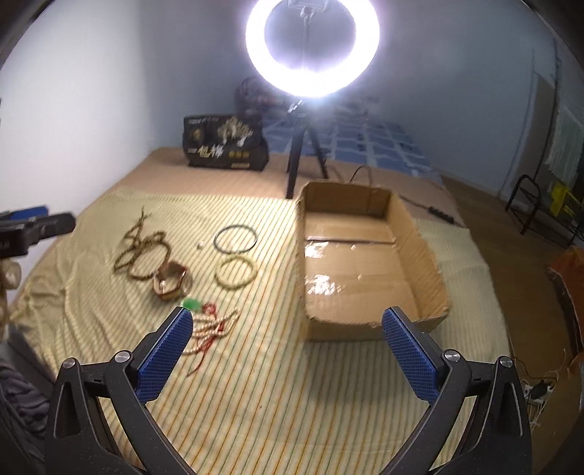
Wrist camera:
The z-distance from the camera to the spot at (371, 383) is 19 cm.
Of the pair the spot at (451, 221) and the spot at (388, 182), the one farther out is the spot at (388, 182).
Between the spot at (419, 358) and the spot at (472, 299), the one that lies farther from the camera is the spot at (472, 299).
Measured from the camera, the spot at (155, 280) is 27 cm away.
